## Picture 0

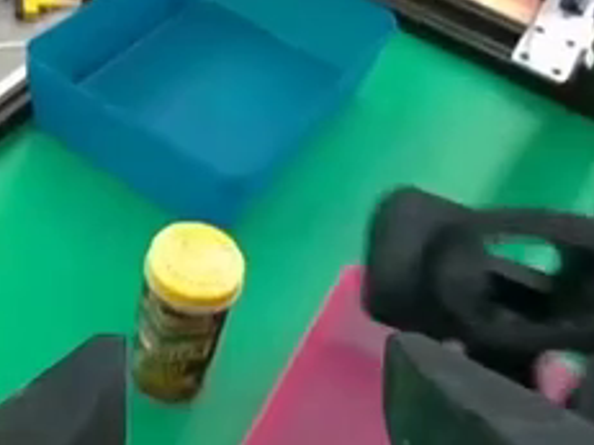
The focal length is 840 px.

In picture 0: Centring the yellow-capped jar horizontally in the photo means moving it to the right.
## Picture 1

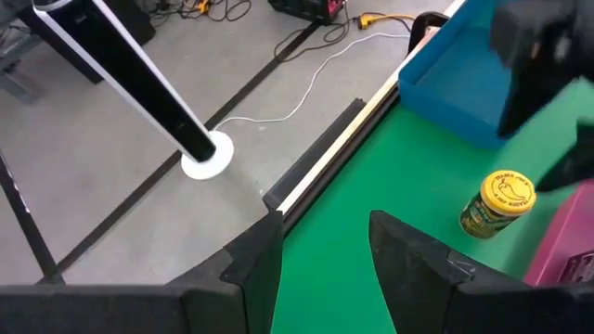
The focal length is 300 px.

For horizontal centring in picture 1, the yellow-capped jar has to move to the left.
